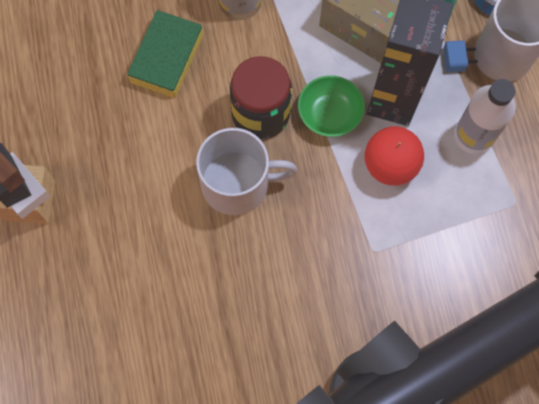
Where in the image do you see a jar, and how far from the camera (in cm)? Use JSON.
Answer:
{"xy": [260, 97], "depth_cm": 106.6}

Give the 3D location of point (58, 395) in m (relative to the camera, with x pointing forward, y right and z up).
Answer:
(1.051, -0.260, -0.238)

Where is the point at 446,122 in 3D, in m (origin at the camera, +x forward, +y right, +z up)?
(1.166, 0.242, 0.109)

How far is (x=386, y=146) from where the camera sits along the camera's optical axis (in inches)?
42.51

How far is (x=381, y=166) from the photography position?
1082 millimetres

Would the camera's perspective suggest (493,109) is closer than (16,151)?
Yes

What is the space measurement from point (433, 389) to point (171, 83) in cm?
55.2

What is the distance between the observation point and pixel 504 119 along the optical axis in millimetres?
1052

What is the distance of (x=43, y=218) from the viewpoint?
3.582ft

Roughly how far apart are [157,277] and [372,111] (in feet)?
1.19

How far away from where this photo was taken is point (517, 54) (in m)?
1.11

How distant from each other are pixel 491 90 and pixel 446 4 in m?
0.12

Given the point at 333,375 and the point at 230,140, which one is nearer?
the point at 333,375

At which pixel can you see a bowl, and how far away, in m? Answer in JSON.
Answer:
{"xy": [331, 105], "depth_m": 1.167}

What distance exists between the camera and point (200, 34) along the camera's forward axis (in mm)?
1181

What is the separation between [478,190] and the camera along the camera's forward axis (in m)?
1.14

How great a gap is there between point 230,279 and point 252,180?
13.7 centimetres

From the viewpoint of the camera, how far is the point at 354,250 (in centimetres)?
111.1

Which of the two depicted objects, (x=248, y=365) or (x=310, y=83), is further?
(x=310, y=83)
